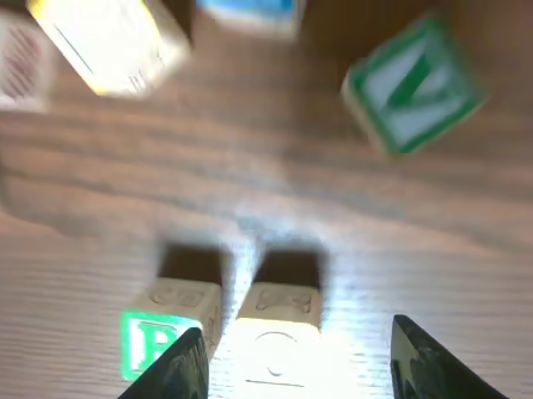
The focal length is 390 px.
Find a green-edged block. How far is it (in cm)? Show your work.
Pixel: (409, 90)
Edges: (383, 46), (442, 133)
Apparent span = sqrt((442 - 383)^2 + (133 - 46)^2) = 105 px
Physical span ≈ 3.1 cm
Distance from the camera = focal length * physical span / apparent span = 390 * 3.1 / 105 = 11.5 cm
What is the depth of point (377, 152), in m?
0.147
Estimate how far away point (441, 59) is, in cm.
11.0
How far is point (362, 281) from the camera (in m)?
0.160
